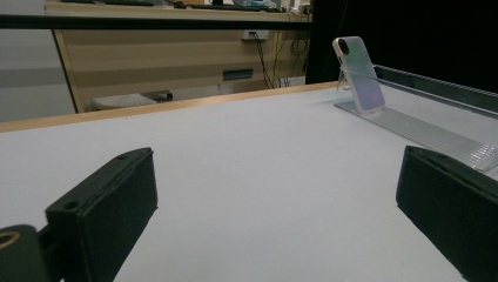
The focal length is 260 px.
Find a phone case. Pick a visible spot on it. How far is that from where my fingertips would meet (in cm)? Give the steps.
Where the fingertips would meet: at (270, 157), depth ≈ 11.4 cm
Phone case: at (354, 56), depth ≈ 46.5 cm
Forward = object depth − fingertip depth = 46.5 − 11.4 = 35.1 cm
Right of the fingertips ≈ 18.2 cm
Down from the fingertips ≈ -16.1 cm
Total distance = √(forward² + right² + down²) = √(35.1² + 18.2² + (-16.1)²) = 42.7 cm
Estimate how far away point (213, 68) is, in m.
1.52
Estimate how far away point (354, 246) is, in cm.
20.2
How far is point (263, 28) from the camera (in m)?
1.23
